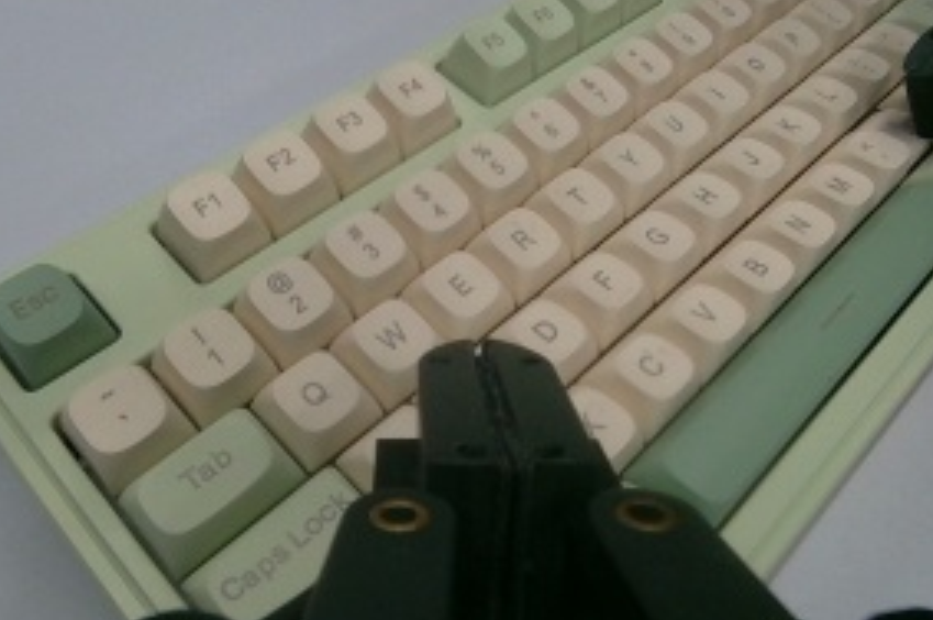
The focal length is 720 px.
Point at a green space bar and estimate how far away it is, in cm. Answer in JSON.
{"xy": [710, 453], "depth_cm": 12.9}
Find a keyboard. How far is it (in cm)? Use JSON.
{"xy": [628, 186], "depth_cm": 16.3}
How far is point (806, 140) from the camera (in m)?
0.175
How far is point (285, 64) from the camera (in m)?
0.230
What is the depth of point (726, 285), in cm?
15.0
